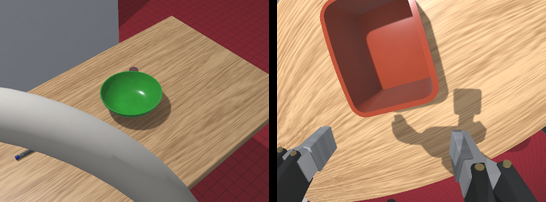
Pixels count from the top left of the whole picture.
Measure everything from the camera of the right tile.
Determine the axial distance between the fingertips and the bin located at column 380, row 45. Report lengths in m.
0.126 metres.
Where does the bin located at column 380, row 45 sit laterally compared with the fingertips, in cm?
Left: 3.4 centimetres.
